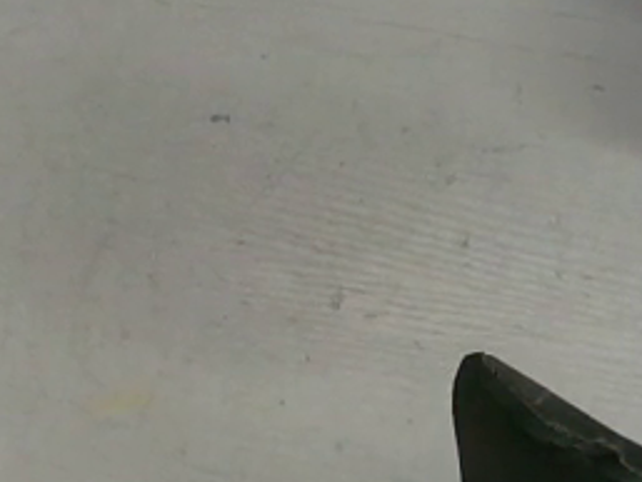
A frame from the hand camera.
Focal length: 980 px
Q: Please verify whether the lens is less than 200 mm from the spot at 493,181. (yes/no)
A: no
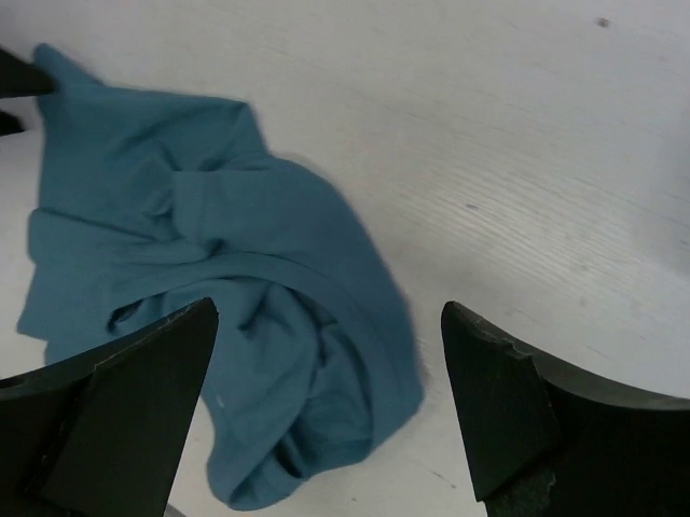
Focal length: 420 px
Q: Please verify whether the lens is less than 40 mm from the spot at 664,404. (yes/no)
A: no
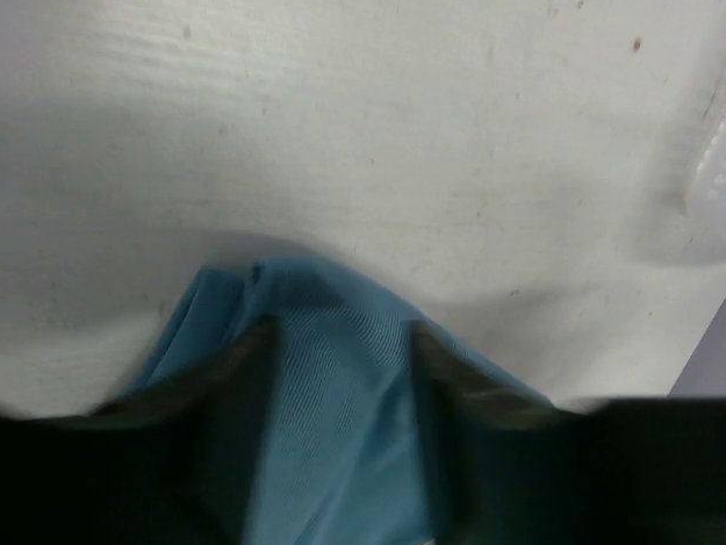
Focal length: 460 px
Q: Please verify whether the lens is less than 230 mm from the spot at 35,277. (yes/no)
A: yes
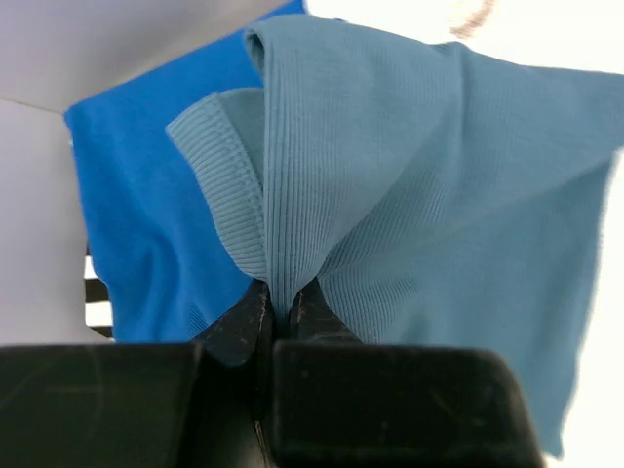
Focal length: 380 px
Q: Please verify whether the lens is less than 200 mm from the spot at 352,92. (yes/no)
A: yes
